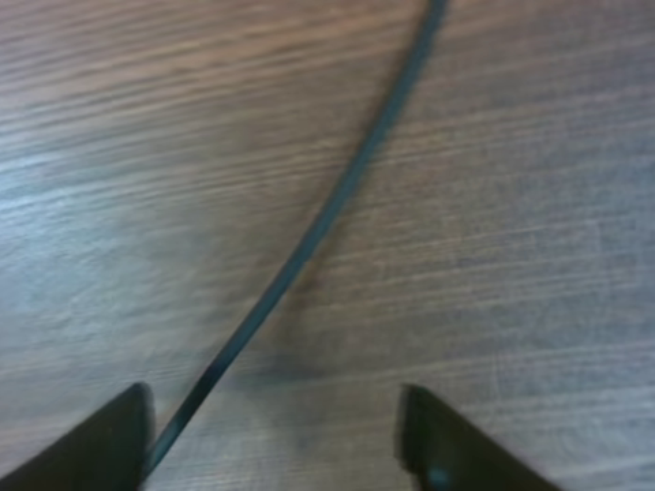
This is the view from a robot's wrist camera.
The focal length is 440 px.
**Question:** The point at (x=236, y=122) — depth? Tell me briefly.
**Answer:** The point at (x=236, y=122) sits about 11.8 cm away.

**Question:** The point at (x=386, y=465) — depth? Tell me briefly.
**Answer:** The point at (x=386, y=465) sits about 12.6 cm away.

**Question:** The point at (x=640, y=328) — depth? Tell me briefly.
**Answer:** The point at (x=640, y=328) sits about 12.4 cm away.

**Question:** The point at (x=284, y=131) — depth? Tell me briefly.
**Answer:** The point at (x=284, y=131) sits about 11.8 cm away.

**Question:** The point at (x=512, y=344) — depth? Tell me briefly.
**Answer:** The point at (x=512, y=344) sits about 12.4 cm away.

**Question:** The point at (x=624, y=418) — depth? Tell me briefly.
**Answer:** The point at (x=624, y=418) sits about 12.6 cm away.

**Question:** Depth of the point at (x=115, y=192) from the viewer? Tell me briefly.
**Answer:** The depth is 11.8 cm.

